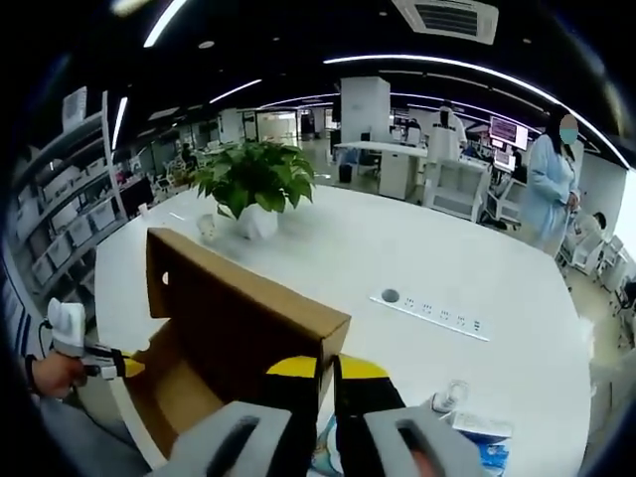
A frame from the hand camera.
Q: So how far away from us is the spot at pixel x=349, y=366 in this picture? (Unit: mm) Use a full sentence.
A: Measured from the camera, the spot at pixel x=349, y=366 is 94 millimetres away.
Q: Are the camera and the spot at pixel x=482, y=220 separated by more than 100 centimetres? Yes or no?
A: Yes.
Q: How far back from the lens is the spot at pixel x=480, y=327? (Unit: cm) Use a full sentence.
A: The camera is separated from the spot at pixel x=480, y=327 by 34.6 centimetres.
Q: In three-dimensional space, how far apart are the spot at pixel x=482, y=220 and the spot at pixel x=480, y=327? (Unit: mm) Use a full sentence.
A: The segment joining the spot at pixel x=482, y=220 and the spot at pixel x=480, y=327 has a length of 2103 millimetres.
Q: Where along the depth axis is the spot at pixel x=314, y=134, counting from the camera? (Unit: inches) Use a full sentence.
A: Seen from the camera, the spot at pixel x=314, y=134 lies at a depth of 209.8 inches.
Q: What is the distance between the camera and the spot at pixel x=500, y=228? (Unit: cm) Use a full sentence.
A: The spot at pixel x=500, y=228 is at a depth of 170.3 centimetres.
